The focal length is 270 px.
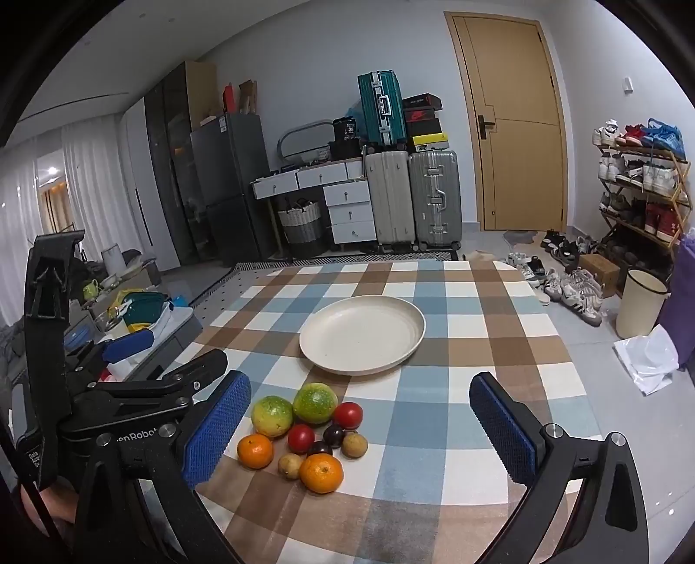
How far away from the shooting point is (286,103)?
196.4cm

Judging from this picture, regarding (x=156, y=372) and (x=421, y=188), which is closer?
(x=156, y=372)

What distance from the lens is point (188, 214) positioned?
235.6 cm

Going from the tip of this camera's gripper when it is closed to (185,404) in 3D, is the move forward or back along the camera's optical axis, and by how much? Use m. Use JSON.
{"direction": "back", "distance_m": 0.031}

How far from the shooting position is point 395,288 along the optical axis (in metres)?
0.568

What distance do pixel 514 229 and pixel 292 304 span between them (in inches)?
92.75

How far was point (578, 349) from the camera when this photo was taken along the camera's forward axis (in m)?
0.839

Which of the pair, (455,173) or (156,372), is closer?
(156,372)

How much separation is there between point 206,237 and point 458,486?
9.889 ft

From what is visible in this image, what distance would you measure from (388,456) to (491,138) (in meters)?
2.458

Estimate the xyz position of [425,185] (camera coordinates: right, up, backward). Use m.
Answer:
(0.456, 0.803, -1.707)

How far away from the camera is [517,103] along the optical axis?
153.1cm

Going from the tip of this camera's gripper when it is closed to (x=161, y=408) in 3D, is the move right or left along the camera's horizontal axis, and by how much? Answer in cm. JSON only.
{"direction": "left", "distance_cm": 9.9}

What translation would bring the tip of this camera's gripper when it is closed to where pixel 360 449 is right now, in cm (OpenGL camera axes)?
(-0.1, -11.4, -11.0)

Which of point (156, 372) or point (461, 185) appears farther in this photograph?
point (461, 185)

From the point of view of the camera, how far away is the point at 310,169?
6.035ft

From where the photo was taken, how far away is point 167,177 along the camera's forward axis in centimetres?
214.5

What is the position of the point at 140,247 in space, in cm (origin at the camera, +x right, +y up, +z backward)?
(-300.1, 72.5, -265.8)

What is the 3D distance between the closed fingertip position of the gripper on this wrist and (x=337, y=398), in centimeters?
21.9

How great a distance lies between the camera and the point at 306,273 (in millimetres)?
720

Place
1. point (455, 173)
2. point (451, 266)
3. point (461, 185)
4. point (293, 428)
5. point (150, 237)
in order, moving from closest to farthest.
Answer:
point (293, 428), point (451, 266), point (455, 173), point (461, 185), point (150, 237)

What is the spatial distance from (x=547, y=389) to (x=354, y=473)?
10.10 inches

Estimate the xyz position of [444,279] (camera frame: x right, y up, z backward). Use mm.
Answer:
(186, 47, -573)

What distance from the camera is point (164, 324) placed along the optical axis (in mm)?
767

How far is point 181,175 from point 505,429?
10.256ft

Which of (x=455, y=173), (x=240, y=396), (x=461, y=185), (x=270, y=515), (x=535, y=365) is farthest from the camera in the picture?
(x=461, y=185)

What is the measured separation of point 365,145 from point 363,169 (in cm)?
19.9
